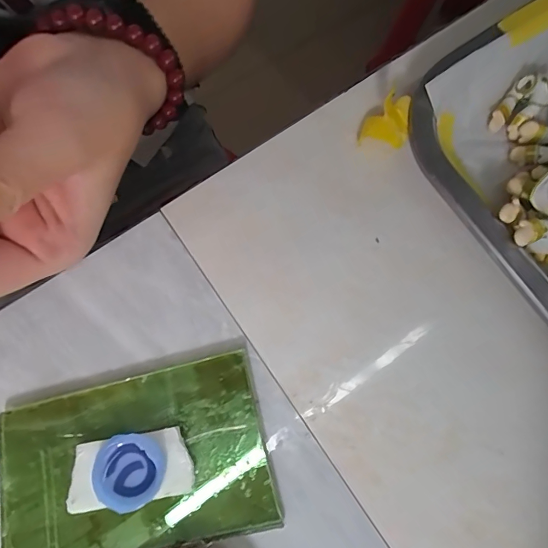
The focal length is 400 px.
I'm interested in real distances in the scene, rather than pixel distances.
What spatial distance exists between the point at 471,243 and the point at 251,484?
133mm

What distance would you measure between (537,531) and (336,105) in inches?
8.02

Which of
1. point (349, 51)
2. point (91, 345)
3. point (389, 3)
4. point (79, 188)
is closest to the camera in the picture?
point (79, 188)

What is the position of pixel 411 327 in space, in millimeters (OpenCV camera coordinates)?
(59, 23, 172)

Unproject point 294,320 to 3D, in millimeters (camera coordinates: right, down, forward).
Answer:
(9, 21, 178)

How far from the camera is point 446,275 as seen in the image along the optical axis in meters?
0.173

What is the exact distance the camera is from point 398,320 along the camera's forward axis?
0.570 feet

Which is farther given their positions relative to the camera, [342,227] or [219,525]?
[342,227]

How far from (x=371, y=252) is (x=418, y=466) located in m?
0.092

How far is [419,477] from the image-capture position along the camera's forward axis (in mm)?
164

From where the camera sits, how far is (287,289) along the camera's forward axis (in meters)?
0.182

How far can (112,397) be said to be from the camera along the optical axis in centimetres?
16.4

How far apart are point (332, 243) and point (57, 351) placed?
0.130m

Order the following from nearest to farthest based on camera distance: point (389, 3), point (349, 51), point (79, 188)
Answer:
point (79, 188) → point (389, 3) → point (349, 51)

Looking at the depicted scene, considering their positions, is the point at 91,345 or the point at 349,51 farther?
the point at 349,51

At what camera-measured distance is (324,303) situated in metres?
0.180

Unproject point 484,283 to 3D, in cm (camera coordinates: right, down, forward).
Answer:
(8.8, 0.4, 16.6)

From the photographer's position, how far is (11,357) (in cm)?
17.0

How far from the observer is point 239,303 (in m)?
0.177

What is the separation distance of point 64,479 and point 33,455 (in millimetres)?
16

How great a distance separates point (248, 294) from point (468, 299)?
9.5 cm

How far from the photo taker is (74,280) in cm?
17.7

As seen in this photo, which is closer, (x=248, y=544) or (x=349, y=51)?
(x=248, y=544)
